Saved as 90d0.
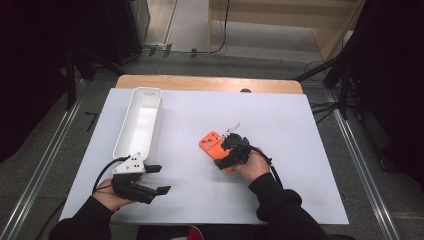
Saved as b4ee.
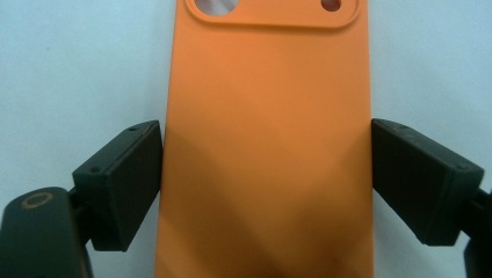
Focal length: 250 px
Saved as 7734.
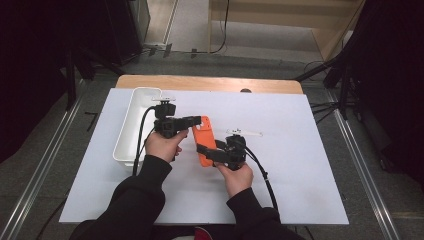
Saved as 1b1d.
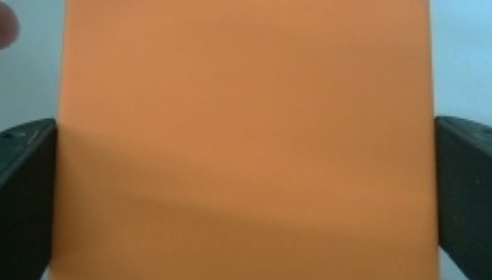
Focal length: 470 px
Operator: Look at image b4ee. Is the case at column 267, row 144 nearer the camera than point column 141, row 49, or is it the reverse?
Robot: The case at column 267, row 144
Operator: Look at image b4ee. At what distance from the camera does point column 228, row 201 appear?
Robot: Roughly 81 millimeters
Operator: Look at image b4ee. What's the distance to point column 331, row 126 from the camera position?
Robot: Roughly 84 millimeters
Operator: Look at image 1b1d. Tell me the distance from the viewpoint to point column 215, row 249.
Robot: Roughly 87 millimeters
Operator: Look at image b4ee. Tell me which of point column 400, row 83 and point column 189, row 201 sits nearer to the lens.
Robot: Point column 189, row 201
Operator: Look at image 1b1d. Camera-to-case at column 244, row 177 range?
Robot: Roughly 88 millimeters
